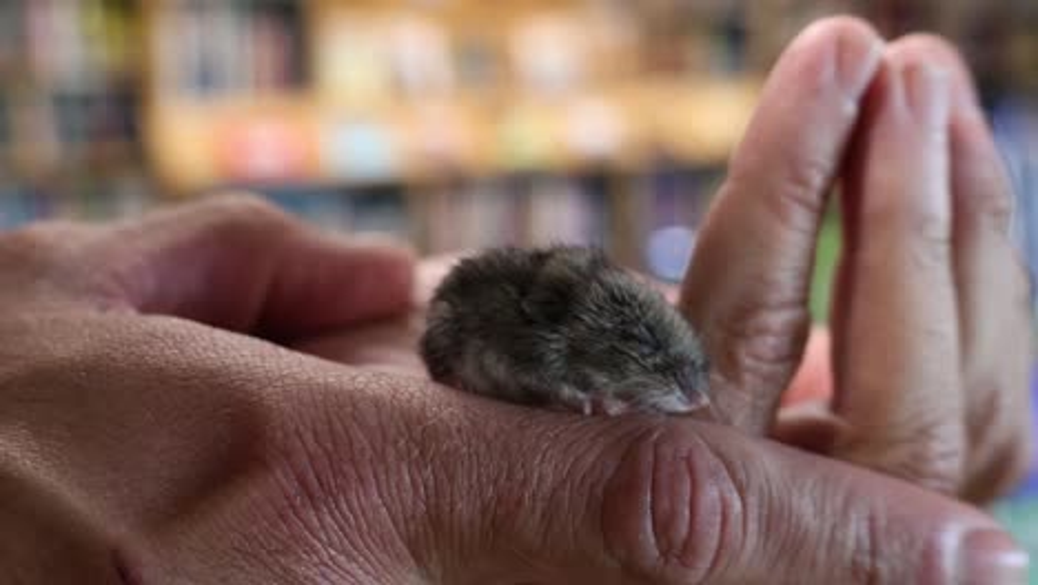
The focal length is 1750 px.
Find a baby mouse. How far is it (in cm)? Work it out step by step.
Position in the image: (562, 335)
Edge pixels: (431, 306), (706, 364)
Apparent span = sqrt((706 - 431)^2 + (364 - 306)^2) = 281 px
Physical span: about 4.3 cm
Depth = focal length * physical span / apparent span = 1750 * 4.3 / 281 = 26.8 cm
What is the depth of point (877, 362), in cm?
29.2
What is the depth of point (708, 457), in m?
0.258
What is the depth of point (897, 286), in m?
0.291
